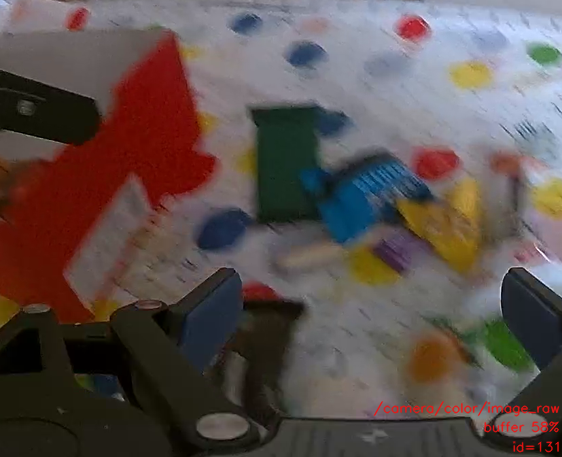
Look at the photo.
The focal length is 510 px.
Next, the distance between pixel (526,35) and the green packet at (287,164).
roughly 13.4 inches
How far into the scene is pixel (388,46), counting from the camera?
Depth: 19.9 inches.
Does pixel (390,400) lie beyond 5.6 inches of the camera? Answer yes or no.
Yes.
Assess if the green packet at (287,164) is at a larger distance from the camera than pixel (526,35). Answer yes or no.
No.
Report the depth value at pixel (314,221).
It's 13.9 inches away.
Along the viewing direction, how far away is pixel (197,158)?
Depth: 16.7 inches.
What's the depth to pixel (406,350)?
Roughly 10.8 inches.
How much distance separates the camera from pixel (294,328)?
Approximately 11.0 inches.
